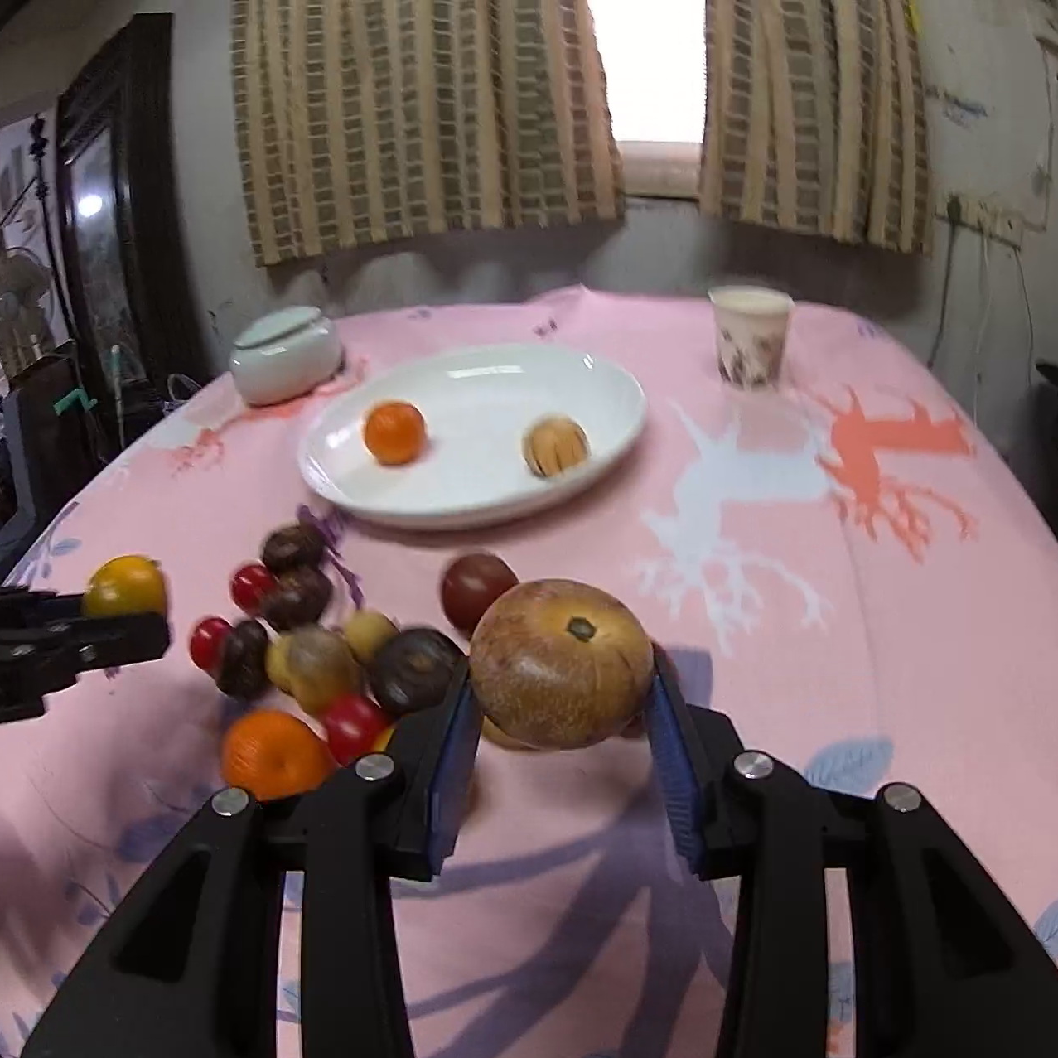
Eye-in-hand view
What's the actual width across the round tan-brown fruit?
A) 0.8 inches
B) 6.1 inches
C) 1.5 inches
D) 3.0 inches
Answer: C) 1.5 inches
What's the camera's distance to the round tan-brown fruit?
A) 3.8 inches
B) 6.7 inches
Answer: A) 3.8 inches
